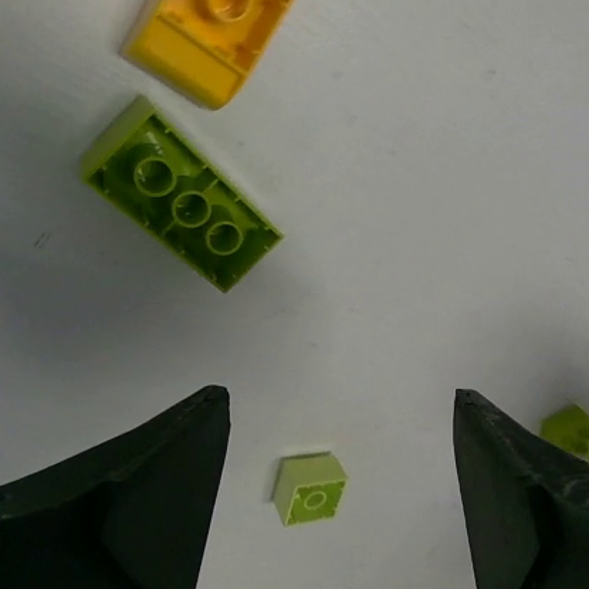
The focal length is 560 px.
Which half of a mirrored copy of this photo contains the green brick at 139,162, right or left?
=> right
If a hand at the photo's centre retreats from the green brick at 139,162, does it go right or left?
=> right
